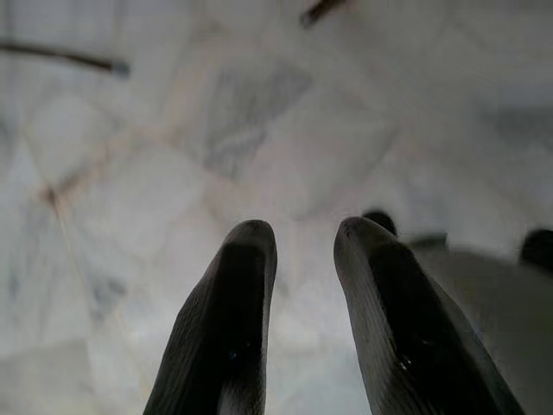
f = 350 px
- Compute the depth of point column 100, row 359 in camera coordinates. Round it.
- 31 inches
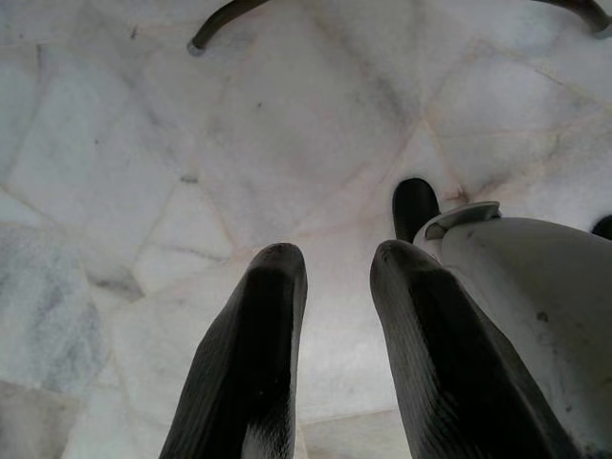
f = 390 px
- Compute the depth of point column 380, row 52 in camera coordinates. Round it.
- 26 inches
